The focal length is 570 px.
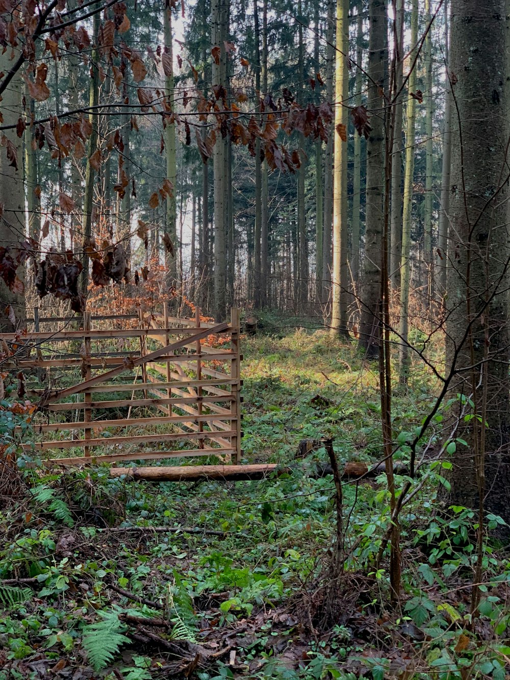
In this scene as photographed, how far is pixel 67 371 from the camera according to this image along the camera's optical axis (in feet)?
32.1

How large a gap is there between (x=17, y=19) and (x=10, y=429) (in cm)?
343

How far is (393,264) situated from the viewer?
61.7 ft

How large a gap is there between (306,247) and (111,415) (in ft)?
62.4

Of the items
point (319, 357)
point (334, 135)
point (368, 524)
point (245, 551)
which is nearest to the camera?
point (368, 524)

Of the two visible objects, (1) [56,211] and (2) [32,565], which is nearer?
(1) [56,211]

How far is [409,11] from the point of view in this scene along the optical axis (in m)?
18.9

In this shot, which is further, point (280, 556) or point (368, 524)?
point (280, 556)

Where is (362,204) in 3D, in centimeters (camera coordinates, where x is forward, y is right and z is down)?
(2542, 480, -604)

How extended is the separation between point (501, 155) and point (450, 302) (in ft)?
3.69

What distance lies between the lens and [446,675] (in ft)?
8.26

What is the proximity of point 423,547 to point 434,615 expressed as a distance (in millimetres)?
864

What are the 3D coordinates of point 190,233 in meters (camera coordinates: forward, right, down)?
(43.28, -4.85, -8.04)

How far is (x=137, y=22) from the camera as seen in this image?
2119 cm

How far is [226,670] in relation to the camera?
114 inches

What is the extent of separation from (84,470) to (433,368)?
3.68 metres

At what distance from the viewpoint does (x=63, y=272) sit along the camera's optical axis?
7.52 ft

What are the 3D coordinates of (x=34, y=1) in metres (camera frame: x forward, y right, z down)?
(2.13, -0.82, -1.26)

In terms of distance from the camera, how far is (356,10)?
25078mm

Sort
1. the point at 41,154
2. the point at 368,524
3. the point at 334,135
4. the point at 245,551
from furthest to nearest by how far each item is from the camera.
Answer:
the point at 41,154
the point at 334,135
the point at 245,551
the point at 368,524

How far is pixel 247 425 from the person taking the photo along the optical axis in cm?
892

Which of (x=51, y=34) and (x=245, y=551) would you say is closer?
(x=51, y=34)

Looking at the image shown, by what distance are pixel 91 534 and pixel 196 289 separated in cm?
1160
